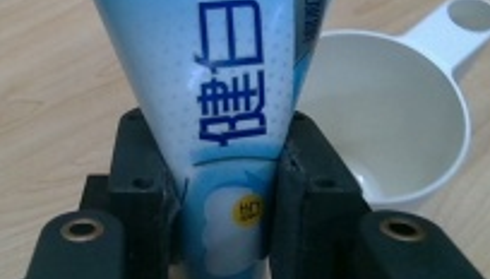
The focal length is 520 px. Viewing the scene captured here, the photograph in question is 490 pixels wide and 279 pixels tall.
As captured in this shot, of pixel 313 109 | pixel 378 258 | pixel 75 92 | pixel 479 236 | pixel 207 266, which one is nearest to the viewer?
pixel 378 258

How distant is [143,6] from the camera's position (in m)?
0.076

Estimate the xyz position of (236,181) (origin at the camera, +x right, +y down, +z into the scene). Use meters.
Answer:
(-0.002, 0.007, 0.087)

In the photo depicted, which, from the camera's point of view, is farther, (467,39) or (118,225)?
(467,39)

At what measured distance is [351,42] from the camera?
0.222 m

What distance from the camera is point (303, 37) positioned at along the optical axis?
8.5 centimetres

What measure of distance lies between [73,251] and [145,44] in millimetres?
33

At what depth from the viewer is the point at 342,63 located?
233 mm

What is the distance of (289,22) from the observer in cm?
8.2

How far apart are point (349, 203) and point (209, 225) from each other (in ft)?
0.077

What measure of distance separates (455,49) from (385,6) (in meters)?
0.158

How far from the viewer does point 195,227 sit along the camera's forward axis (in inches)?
3.50

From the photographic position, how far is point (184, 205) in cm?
8.8

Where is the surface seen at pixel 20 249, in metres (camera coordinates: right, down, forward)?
(-0.119, 0.058, 0.264)

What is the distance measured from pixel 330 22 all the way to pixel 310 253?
11.59 inches

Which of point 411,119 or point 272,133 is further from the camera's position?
point 411,119

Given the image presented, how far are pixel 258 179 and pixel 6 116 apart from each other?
0.865ft

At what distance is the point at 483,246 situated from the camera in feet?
0.926

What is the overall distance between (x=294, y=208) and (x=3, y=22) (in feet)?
1.081

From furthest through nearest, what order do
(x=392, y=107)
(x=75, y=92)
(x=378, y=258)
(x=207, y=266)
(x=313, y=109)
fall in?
(x=75, y=92), (x=313, y=109), (x=392, y=107), (x=207, y=266), (x=378, y=258)

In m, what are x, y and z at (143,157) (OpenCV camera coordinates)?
(-0.017, 0.003, 0.085)

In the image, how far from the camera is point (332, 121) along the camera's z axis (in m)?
0.266

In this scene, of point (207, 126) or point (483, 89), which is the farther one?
point (483, 89)
